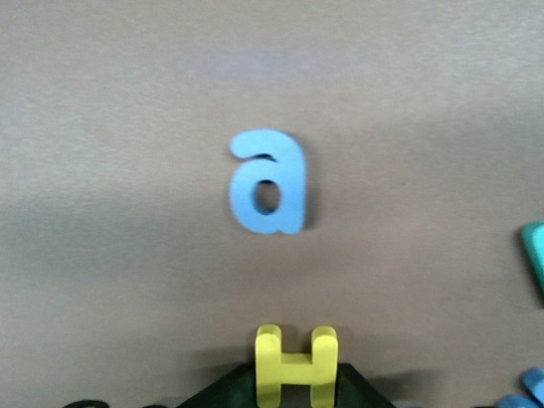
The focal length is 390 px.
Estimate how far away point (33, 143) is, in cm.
12.7
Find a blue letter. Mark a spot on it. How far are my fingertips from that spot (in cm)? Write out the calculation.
Where the fingertips would meet: pixel (297, 388), depth ≈ 16.4 cm
Blue letter: pixel (283, 168), depth ≈ 12.1 cm
Ahead = object depth − fingertip depth = 12.1 − 16.4 = -4.3 cm
Right of the fingertips ≈ -0.1 cm
Down from the fingertips ≈ -8.6 cm
Straight-line distance = √(ahead² + right² + down²) = √((-4.3)² + (-0.1)² + (-8.6)²) = 9.6 cm
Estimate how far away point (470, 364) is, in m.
0.144
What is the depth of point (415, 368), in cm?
14.5
